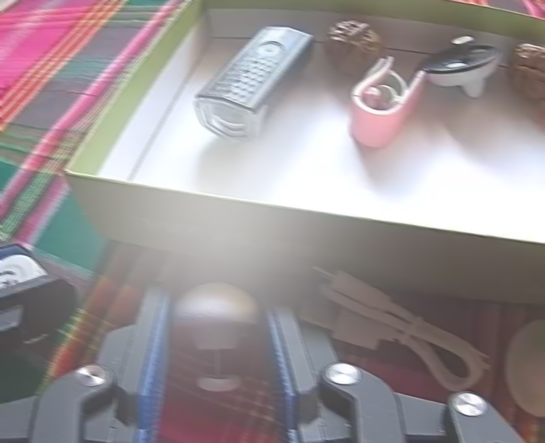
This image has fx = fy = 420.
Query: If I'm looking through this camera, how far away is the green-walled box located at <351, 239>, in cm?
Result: 11.5cm
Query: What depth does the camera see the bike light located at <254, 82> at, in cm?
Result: 16.6cm
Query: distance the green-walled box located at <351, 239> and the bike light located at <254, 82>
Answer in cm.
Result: 8.5cm
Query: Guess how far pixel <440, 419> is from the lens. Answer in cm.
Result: 7.4cm
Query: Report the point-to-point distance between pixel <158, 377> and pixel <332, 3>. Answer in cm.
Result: 19.6cm
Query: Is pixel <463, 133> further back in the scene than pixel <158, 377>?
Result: yes
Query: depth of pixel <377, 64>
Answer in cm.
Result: 18.0cm
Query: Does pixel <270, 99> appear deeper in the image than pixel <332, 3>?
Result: no
